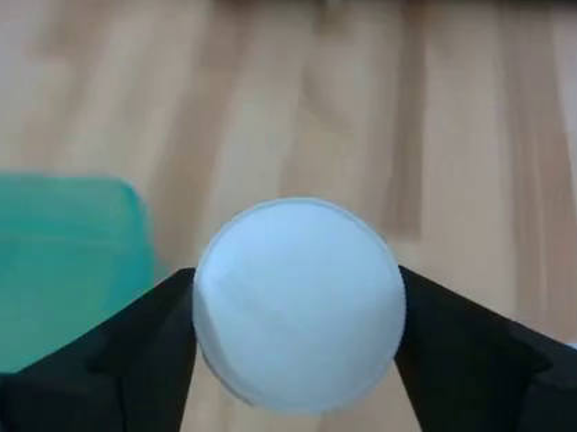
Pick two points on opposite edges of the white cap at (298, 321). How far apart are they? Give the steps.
Physical size: about 4.5 cm
Endpoints: (298, 198), (298, 411)
Size in pixels = 411 - 198 = 213 px
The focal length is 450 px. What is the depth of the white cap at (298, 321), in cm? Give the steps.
Distance = focal length * physical size / size in pixels = 450 * 4.5 / 213 = 9.5 cm
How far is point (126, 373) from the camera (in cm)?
6.2
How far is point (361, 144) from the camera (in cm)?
29.4
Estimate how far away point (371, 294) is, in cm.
9.2
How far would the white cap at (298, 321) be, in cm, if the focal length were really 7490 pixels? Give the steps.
Distance = focal length * physical size / size in pixels = 7490 * 4.5 / 213 = 158.2 cm
